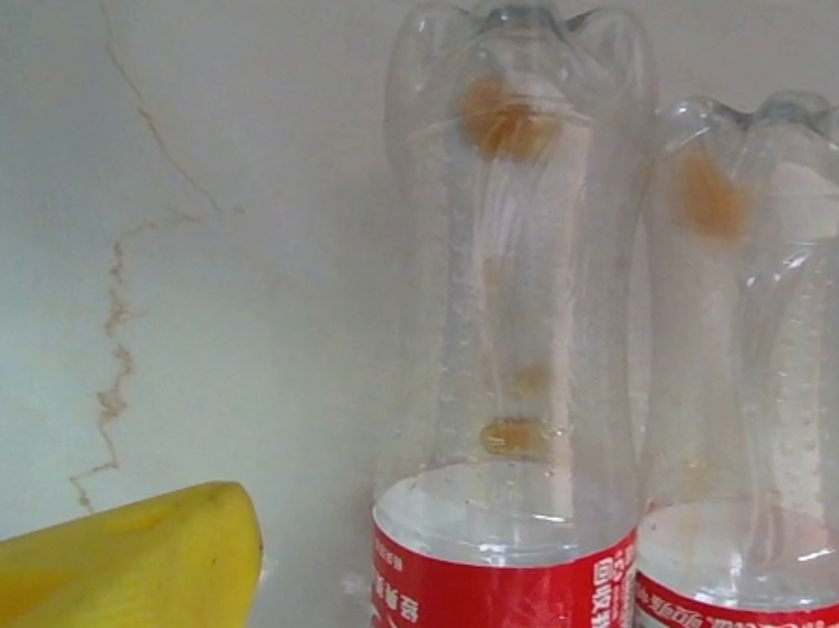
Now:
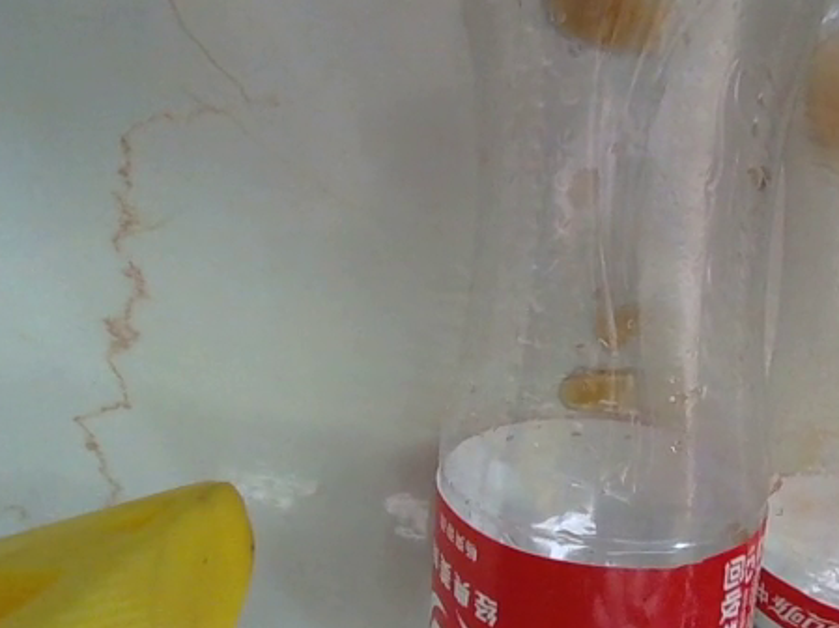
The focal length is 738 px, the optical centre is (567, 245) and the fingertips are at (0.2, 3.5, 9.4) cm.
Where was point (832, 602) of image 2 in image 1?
[693, 596]
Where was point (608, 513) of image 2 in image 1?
[500, 525]
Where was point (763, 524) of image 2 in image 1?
[631, 534]
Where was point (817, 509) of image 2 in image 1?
[680, 522]
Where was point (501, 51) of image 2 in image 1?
[414, 178]
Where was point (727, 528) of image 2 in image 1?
[596, 535]
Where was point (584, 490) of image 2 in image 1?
[482, 508]
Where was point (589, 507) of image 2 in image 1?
[486, 522]
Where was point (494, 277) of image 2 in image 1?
[412, 347]
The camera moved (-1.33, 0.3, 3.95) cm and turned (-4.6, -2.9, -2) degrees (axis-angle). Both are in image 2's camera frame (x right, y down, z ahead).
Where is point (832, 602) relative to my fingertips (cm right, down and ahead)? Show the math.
In image 1: (693, 596)
Lens distortion: small
Corrected for the turn = (693, 596) rotated by (4.6, 2.9, 2) degrees = (716, 533)
Shift in x = 716 − 832 = -116 px
Pixels from centre = 716 − 567 = 149 px
Depth = (focal length × move right − pixels from centre × move ahead) ÷ shift = (738 × (-1.33) − 149 × 3.95) ÷ (-116) = (-981.54 − 588.55) ÷ (-116) = -1570.09 ÷ (-116) = 13.5 cm
Right of the camera = (x − centre x) × depth ÷ focal length = (832 − 567) × 13.5 ÷ 738 = 4.8 cm
Down from the camera = (y − centre y) × depth ÷ focal length = (602 − 245) × 13.5 ÷ 738 = 6.5 cm
From the fingertips = (right, down, depth) − fingertips = (4.8, 6.5, 13.5) − (0.2, 3.5, 9.4) = (4.6, 3.0, 4.1) cm
Between the fingers? no
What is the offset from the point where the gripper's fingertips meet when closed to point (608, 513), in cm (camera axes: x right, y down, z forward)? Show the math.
In image 1: (500, 525)
Lens distortion: small
Corrected for the turn = (500, 525) rotated by (4.6, 2.9, 2) degrees = (530, 456)
Shift in x = 530 − 608 = -78 px
Pixels from centre = 530 − 567 = -37 px
Depth = (focal length × move right − pixels from centre × move ahead) ÷ shift = (738 × (-1.33) − (-37) × 3.95) ÷ (-78) = (-981.54 − (-146.15)) ÷ (-78) = -835.39 ÷ (-78) = 10.7 cm
Right of the camera = (x − centre x) × depth ÷ focal length = (608 − 567) × 10.7 ÷ 738 = 0.6 cm
Down from the camera = (y − centre y) × depth ÷ focal length = (513 − 245) × 10.7 ÷ 738 = 3.9 cm
From the fingertips = (right, down, depth) − fingertips = (0.6, 3.9, 10.7) − (0.2, 3.5, 9.4) = (0.4, 0.4, 1.3) cm
Between the fingers? maybe
